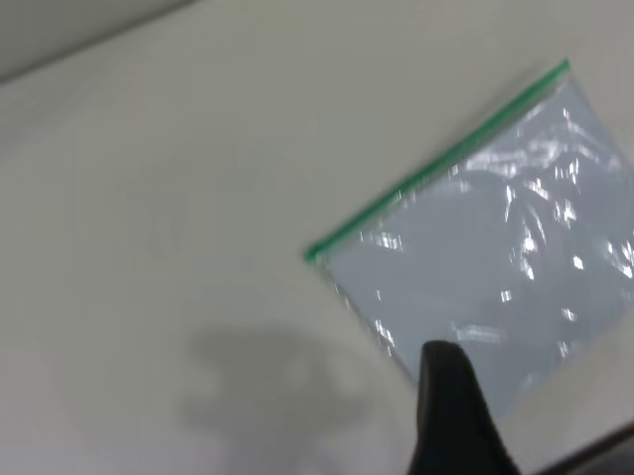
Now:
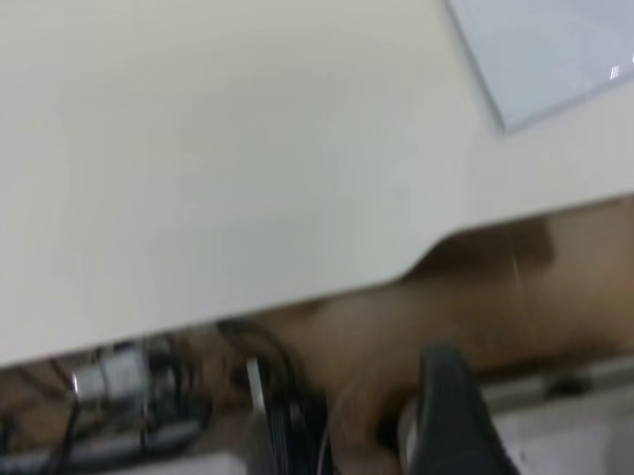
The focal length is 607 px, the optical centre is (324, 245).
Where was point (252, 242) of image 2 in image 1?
out of view
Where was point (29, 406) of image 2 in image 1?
out of view
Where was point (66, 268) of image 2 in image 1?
out of view
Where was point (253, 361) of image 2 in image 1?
out of view
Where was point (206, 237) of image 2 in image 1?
out of view
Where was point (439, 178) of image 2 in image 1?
out of view
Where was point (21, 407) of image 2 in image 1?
out of view
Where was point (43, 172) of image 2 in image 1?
out of view
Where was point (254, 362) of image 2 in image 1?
out of view
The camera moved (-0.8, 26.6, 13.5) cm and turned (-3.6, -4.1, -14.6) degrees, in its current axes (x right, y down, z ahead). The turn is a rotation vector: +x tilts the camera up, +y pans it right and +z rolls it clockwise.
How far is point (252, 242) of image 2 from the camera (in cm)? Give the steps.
Same point in image 1: out of view, so can't triangulate
Estimated depth ≈ 43.3 cm
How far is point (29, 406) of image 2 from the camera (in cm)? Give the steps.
Same point in image 1: out of view, so can't triangulate
Estimated depth ≈ 123.4 cm
